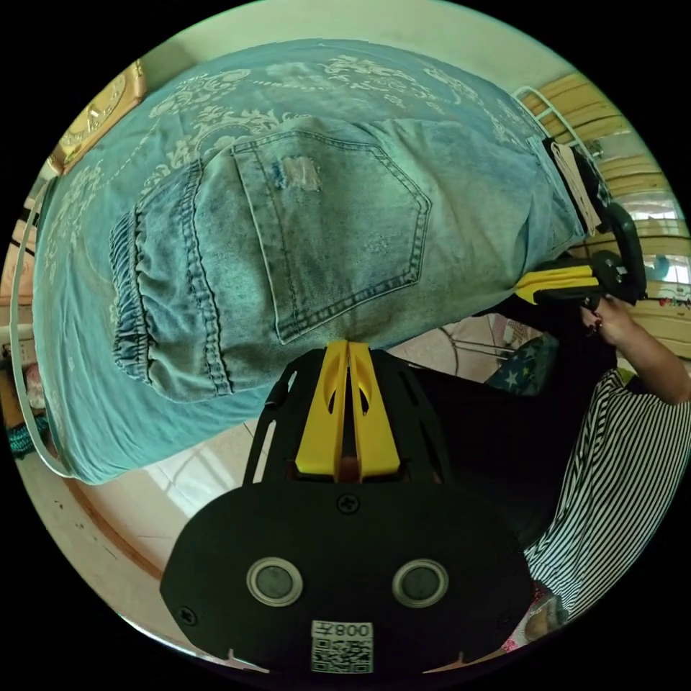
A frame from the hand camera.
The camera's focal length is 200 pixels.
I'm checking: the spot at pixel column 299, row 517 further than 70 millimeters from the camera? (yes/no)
no

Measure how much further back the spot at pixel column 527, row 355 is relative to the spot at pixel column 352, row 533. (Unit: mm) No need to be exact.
318 millimeters

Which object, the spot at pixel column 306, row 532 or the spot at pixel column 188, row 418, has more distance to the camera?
the spot at pixel column 188, row 418

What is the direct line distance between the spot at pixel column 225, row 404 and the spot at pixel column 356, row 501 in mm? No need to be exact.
273 millimeters

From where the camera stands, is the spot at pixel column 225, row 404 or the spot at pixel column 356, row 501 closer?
the spot at pixel column 356, row 501

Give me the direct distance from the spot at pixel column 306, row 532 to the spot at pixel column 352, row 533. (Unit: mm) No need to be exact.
12 millimeters

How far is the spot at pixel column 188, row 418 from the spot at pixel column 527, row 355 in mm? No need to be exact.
669 millimeters

